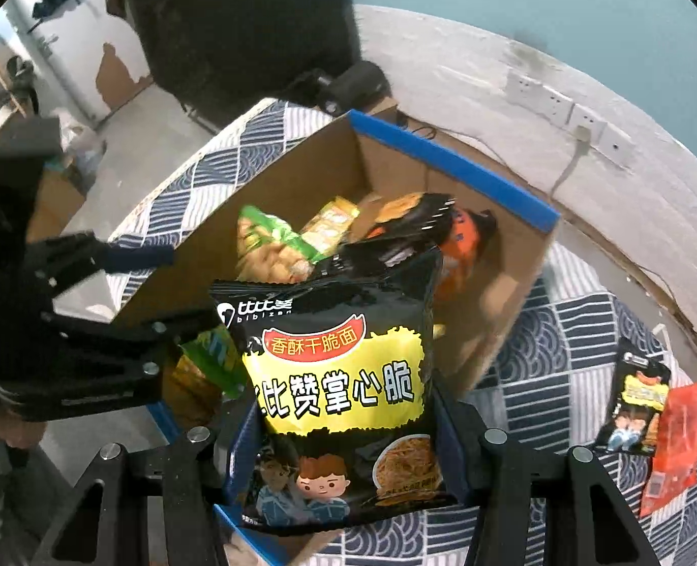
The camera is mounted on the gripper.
[request] Depth order question: does the spot at [359, 87] come after the spot at [393, 311] going away from the camera? Answer yes or no.
[reply] Yes
[request] What's the distance from my viewpoint to the spot at [549, 211]? (Unit: cm) A rough figure will do.
[reply] 20 cm
[request] Give me the depth of the spot at [440, 480]. (Unit: cm) A rough figure will do.
[reply] 9 cm
[request] Is the spot at [288, 207] more in the foreground than the spot at [384, 97]? Answer yes or no.
[reply] Yes
[request] From this vantage point, how far off is the spot at [314, 218]? (Unit: cm) A rough figure will do.
[reply] 29 cm
